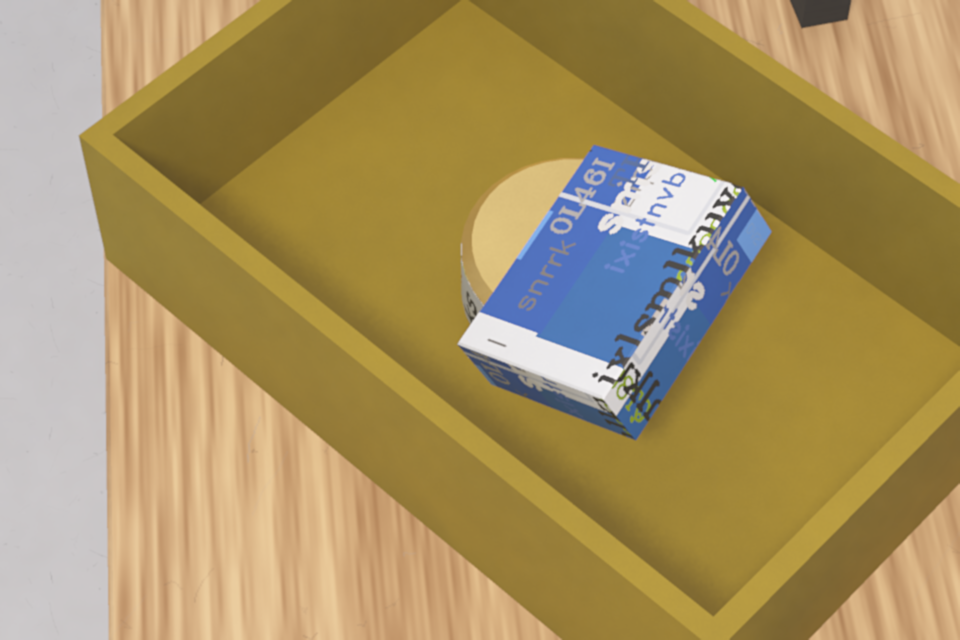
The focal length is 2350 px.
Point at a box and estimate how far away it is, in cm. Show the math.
Location: (616, 289)
Edges: (540, 402), (689, 172)
Size in the image = √((689 − 540)² + (402 − 172)²) = 274 px
Real size ≈ 9.5 cm
Depth = focal length × real size / size in the image = 2350 × 9.5 / 274 = 81.5 cm
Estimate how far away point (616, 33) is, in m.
0.914
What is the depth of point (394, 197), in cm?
92.0
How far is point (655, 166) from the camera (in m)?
0.820
